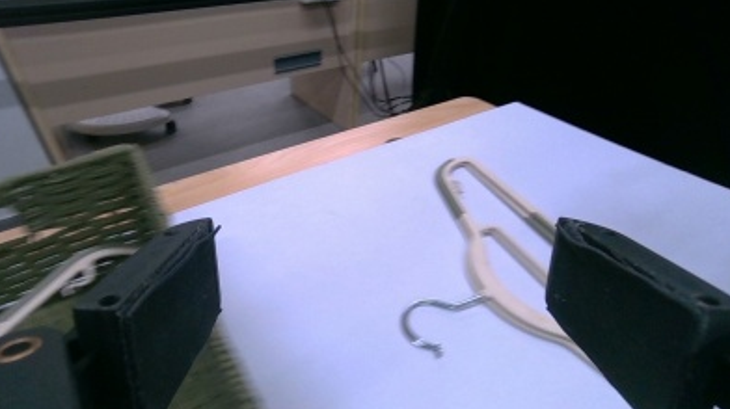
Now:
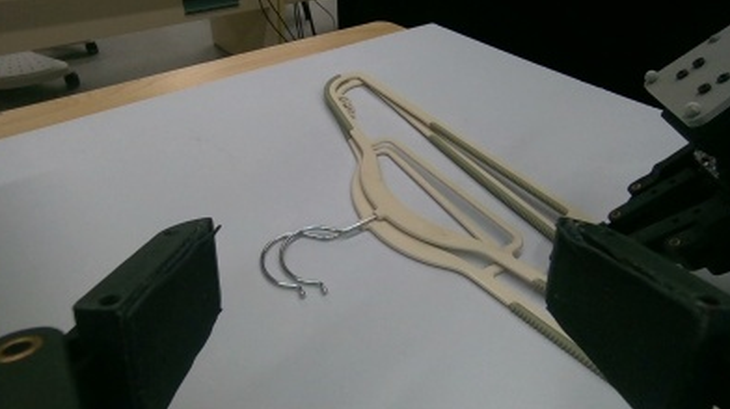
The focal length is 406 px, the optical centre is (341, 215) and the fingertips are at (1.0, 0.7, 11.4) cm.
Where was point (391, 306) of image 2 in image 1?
[507, 370]
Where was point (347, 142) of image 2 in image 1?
[457, 225]
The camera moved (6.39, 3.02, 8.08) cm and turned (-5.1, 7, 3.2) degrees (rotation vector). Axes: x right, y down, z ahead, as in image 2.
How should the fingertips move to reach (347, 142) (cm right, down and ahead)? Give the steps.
Same point in image 1: (457, 225)
Lens distortion: small
Without the rotation = (457, 225) rotated by (5.1, -7, -3.2) degrees = (404, 184)
Disparity in x = 404 - 347 = 57 px
Pixels from centre = 404 - 341 = 63 px
Depth = (focal length * move right - pixels from centre * move ahead) / disparity = (406 * 6.39 - 63 * 8.08) / 57 = (2594.34 - 509.04) / 57 = 2085.3 / 57 = 36.6 cm
Right of the camera = (x - centre x) * depth / focal length = (347 - 341) * 36.6 / 406 = 0.5 cm
Down from the camera = (y - centre y) * depth / focal length = (142 - 215) * 36.6 / 406 = -6.6 cm
From the fingertips = (right, down, depth) - fingertips = (0.5, -6.6, 36.6) - (1.0, 0.7, 11.4) = (-0.5, -7.3, 25.2) cm
Between the fingers? no
